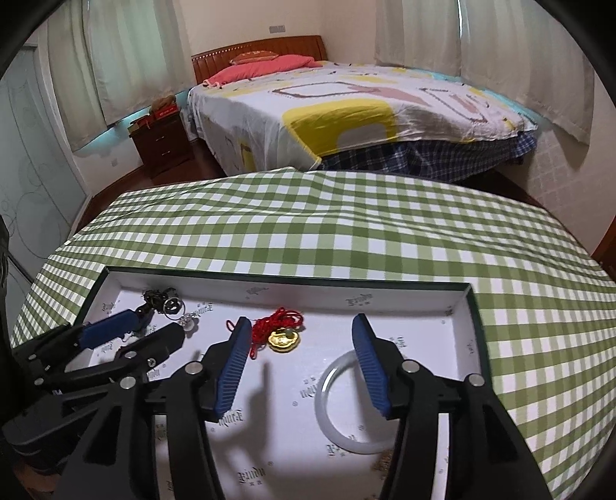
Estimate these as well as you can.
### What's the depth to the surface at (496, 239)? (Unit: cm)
Roughly 21.2 cm

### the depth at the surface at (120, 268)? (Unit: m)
Roughly 0.185 m

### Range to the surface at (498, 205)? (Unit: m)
Roughly 0.256 m

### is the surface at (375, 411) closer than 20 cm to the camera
Yes

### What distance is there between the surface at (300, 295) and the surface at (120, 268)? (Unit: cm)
Roughly 18.2 cm

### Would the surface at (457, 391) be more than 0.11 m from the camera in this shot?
No

